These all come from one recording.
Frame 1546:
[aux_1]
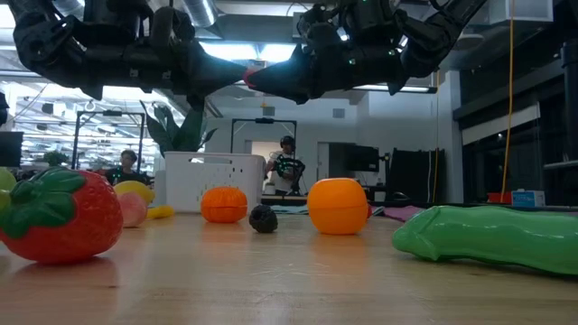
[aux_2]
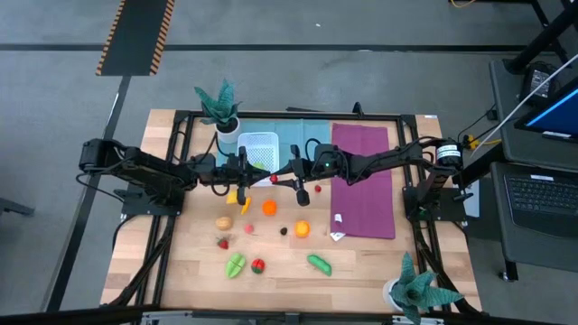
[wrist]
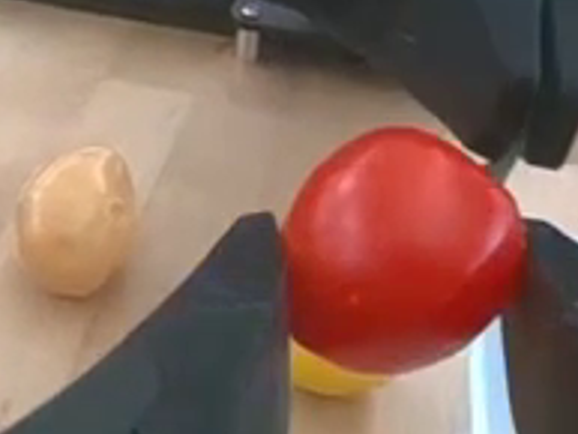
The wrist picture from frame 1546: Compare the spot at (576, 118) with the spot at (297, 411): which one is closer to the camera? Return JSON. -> {"estimate": "spot at (576, 118)"}
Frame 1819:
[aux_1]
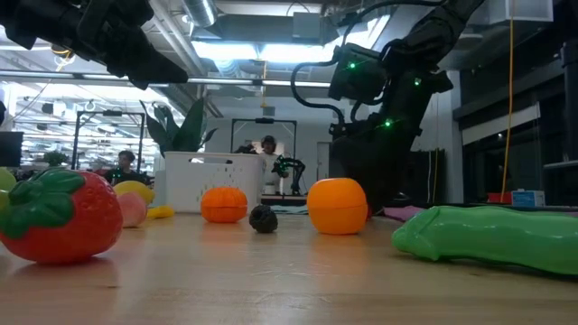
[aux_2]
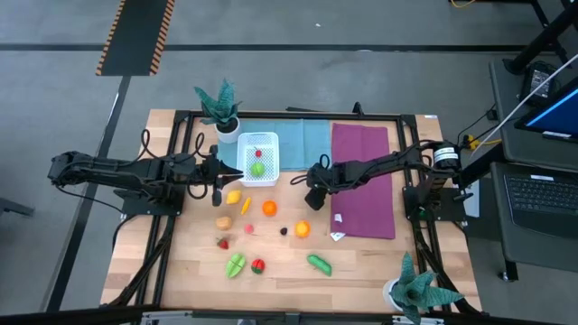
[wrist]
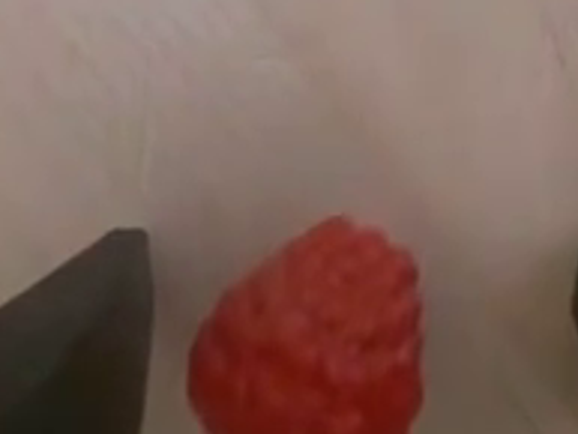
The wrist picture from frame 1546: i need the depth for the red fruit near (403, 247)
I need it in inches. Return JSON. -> {"estimate_in": 4}
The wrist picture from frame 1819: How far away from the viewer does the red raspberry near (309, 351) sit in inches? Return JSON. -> {"estimate_in": 3}
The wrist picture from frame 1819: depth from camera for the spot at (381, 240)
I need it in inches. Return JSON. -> {"estimate_in": 4}
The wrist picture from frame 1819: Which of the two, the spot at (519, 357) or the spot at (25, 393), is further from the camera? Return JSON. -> {"estimate": "spot at (519, 357)"}
